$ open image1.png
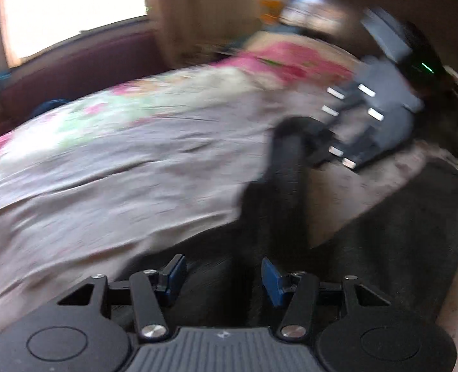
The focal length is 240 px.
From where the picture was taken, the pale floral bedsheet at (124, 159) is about four hundred twenty-six millimetres away.
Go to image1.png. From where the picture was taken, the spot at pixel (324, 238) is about two hundred fifty-three millimetres away.
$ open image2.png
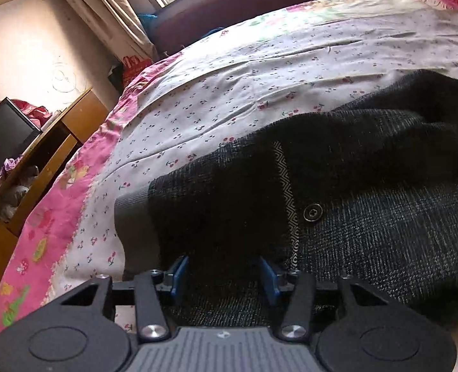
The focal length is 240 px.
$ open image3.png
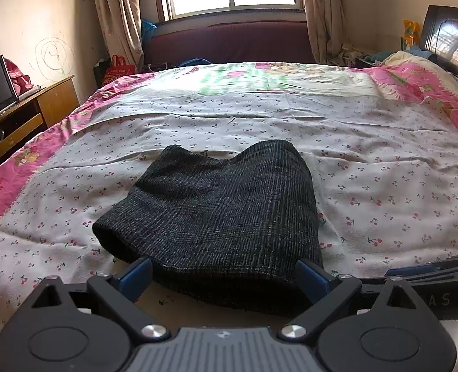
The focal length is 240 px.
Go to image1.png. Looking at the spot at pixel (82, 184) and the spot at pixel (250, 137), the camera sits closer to the spot at pixel (82, 184).
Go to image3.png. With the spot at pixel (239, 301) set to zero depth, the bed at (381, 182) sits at one hundred forty-four millimetres.
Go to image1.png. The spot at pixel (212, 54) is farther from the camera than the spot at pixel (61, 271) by one thousand five hundred fifty-two millimetres.
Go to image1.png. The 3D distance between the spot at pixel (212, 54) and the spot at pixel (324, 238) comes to one thousand nine hundred eighteen millimetres.
